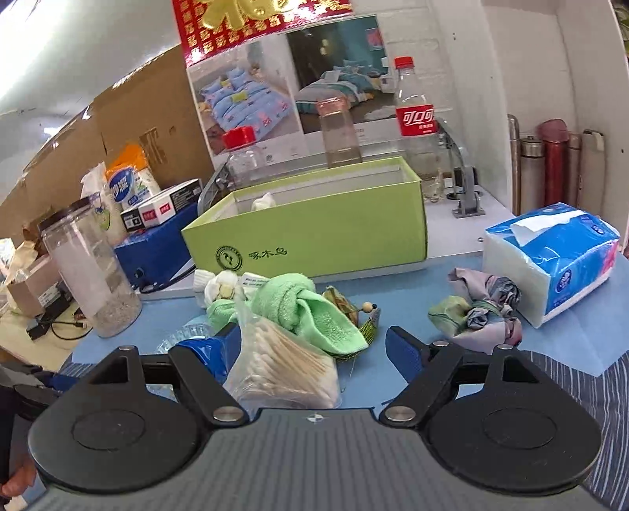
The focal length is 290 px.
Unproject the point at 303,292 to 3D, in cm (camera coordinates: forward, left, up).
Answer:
(24.8, 1.1, -3.0)

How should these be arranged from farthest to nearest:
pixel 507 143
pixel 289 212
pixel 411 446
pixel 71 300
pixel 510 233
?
pixel 71 300 > pixel 507 143 > pixel 289 212 > pixel 510 233 > pixel 411 446

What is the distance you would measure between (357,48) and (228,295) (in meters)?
0.492

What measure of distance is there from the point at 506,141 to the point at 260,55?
0.470 m

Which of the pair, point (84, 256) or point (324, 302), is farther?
point (84, 256)

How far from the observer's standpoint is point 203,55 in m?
0.480

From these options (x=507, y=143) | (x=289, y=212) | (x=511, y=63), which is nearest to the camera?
(x=289, y=212)

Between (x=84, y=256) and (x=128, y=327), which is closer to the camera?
(x=84, y=256)

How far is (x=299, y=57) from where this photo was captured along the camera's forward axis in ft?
1.547

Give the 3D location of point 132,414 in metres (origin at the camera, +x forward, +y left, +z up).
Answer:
(0.048, 0.040, -0.034)

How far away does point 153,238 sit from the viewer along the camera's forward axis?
0.411 m

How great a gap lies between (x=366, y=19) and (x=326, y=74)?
146mm

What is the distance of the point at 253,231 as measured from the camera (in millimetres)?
317

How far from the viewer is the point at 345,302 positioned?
9.73 inches

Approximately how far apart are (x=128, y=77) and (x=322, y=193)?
593 mm

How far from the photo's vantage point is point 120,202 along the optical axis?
0.594 m

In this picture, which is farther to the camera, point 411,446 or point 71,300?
point 71,300

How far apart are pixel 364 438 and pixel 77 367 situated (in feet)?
1.456

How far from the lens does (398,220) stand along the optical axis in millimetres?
284

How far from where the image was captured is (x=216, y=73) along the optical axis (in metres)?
0.495

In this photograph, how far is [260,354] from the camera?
0.171 metres

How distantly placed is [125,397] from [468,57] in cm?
54.3

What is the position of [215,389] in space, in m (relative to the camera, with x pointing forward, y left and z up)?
(0.065, 0.025, -0.033)
